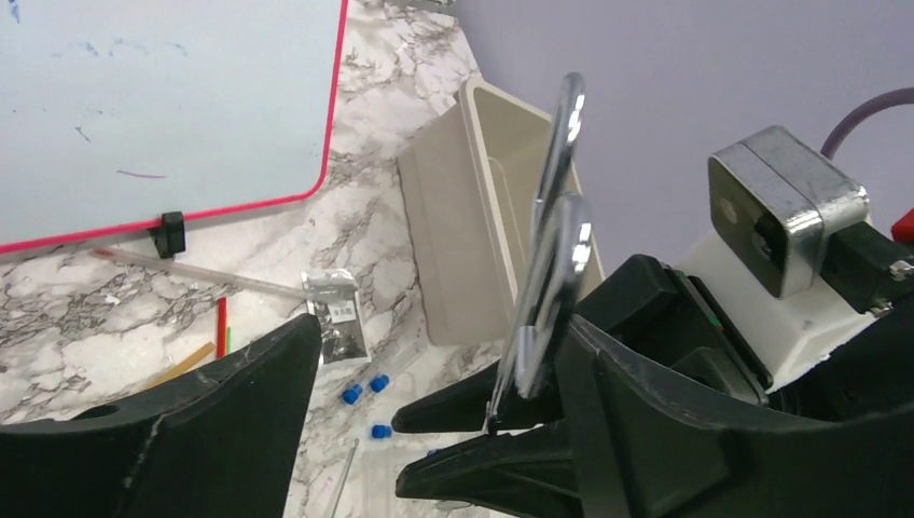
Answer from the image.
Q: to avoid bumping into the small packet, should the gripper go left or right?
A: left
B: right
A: B
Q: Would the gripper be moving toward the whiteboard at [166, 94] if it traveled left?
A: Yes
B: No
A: A
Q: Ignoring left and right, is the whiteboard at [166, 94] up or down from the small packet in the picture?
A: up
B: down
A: A
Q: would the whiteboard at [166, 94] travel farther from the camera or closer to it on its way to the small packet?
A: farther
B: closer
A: A
